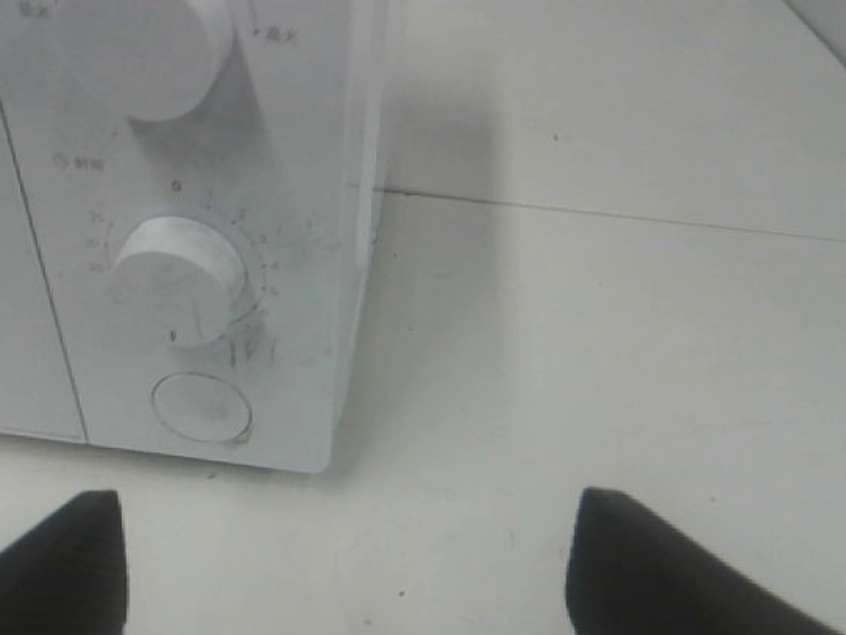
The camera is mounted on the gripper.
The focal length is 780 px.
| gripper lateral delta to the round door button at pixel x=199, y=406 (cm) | 4.9 to the left |
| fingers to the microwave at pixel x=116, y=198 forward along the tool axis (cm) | 12.2 |
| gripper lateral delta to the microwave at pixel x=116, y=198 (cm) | 6.3 to the left |
